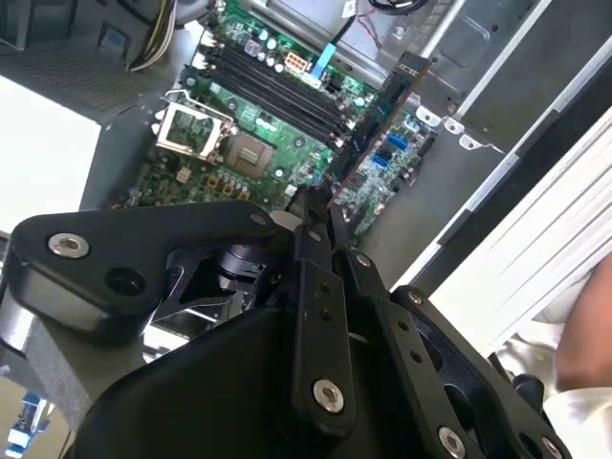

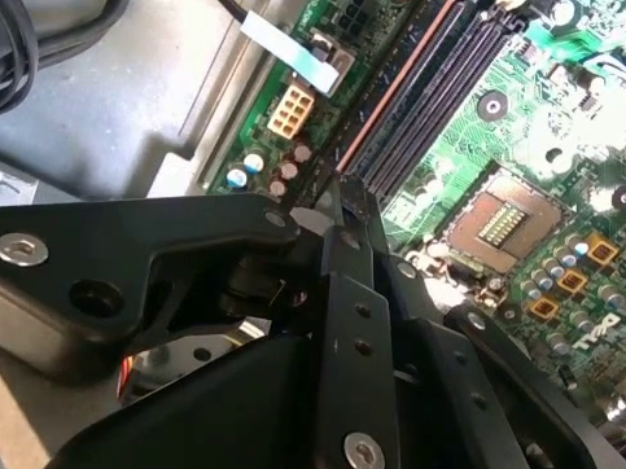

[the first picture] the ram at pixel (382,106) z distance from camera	144 mm
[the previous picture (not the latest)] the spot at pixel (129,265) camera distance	72 mm
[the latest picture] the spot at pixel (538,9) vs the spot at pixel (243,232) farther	The spot at pixel (538,9)
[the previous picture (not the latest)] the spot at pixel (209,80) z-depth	356 mm
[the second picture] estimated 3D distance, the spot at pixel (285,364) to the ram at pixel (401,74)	109 mm
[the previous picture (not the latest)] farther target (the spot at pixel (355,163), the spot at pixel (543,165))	The spot at pixel (543,165)
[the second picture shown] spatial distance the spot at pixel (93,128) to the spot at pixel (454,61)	152 mm
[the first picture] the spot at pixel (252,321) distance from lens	80 mm
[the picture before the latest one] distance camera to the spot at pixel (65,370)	61 mm
